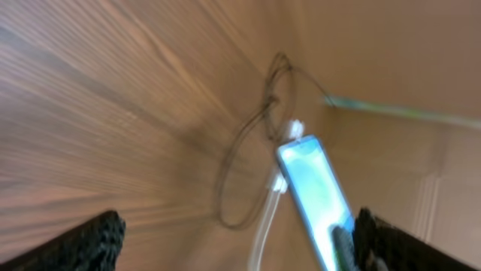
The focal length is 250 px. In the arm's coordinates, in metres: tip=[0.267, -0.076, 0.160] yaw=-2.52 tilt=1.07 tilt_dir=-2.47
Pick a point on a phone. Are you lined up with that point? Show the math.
Phone: at (306, 168)
Spot straight below the gripper: (25, 134)
Error right in the image ≈ 0.177 m
Error up in the image ≈ -0.073 m
Image right, in the arm's axes = (cos(yaw), sin(yaw)) = (cos(-2.52), sin(-2.52)) = (-0.813, -0.582)
Image up, in the arm's axes = (-sin(yaw), cos(yaw)) = (0.582, -0.813)
Move = error right · image right + error up · image up = 0.177 · (-0.813, -0.582) + (-0.073) · (0.582, -0.813) = (-0.186, -0.044) m
Target = tip + move = (0.267, -0.076) + (-0.186, -0.044) = (0.081, -0.120) m
Length of the move = √((-0.186)² + (-0.044)²) = 0.191 m
Lined up (within 0.02 m)? 0.191 ≥ 0.02, so no
